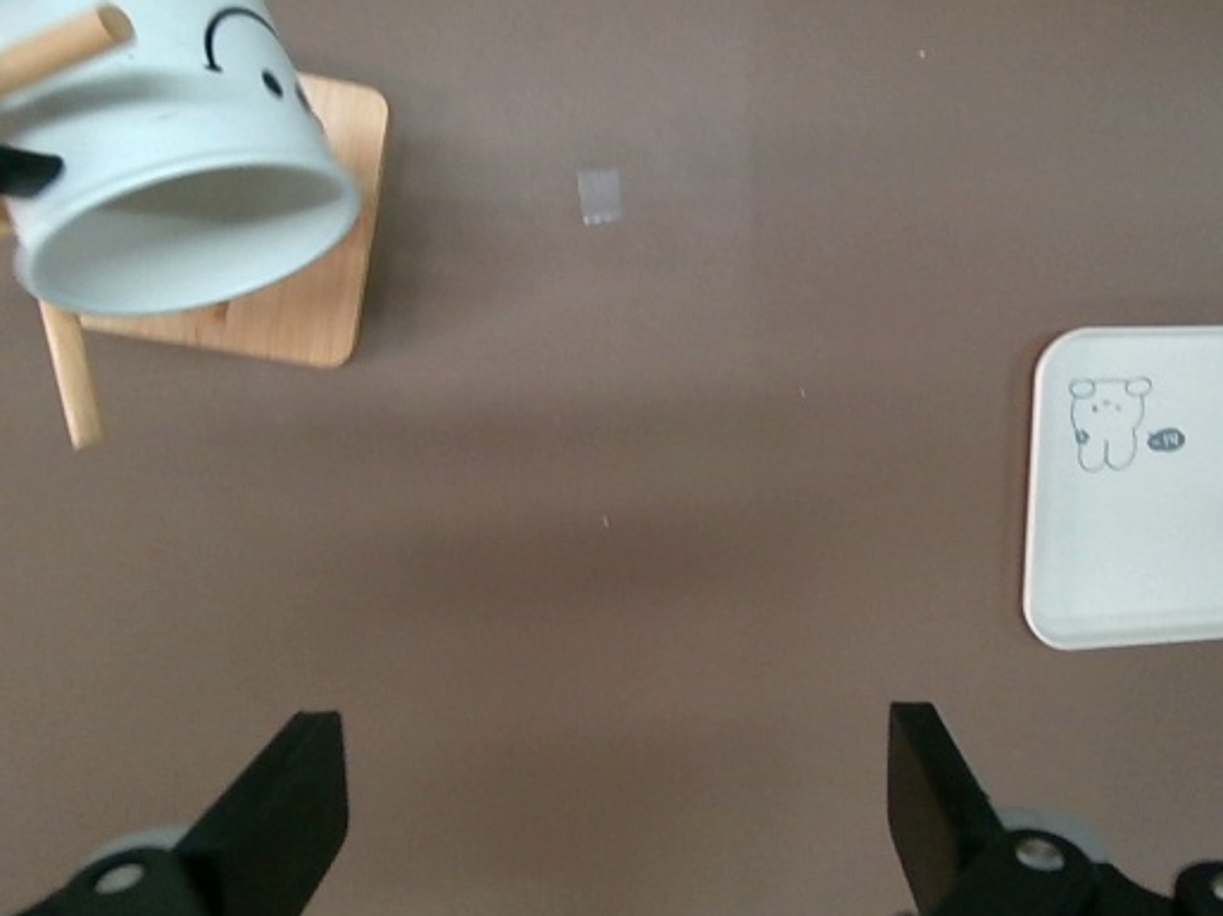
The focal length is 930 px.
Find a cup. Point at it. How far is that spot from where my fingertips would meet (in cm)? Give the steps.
Where the fingertips would meet: at (623, 727), depth ≈ 16.4 cm
Cup: at (167, 120), depth ≈ 23.6 cm
Ahead = object depth − fingertip depth = 23.6 − 16.4 = 7.2 cm
Right of the fingertips ≈ -12.2 cm
Down from the fingertips ≈ -12.9 cm
Distance = √(ahead² + right² + down²) = √(7.2² + (-12.2)² + (-12.9)²) = 19.2 cm
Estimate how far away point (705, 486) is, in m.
0.58
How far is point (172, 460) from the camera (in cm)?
53.3
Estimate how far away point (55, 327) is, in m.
0.30
